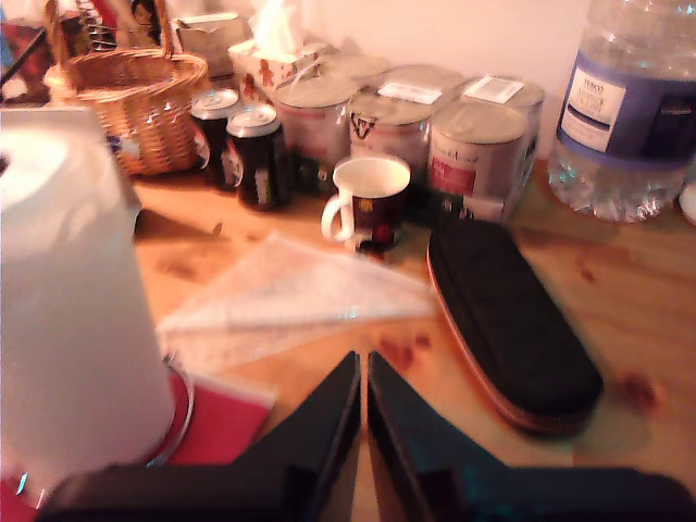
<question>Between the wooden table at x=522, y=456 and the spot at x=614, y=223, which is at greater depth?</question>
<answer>The spot at x=614, y=223.</answer>
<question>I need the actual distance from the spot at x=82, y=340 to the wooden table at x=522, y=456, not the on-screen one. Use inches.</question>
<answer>11.8 inches.</answer>
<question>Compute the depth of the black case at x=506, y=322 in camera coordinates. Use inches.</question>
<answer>15.6 inches.</answer>
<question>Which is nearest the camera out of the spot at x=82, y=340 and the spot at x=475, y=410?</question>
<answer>The spot at x=82, y=340.</answer>
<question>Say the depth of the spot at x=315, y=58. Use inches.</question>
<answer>27.4 inches.</answer>
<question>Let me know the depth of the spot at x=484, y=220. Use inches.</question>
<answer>21.1 inches.</answer>
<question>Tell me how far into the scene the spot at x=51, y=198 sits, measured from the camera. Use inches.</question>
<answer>9.0 inches.</answer>
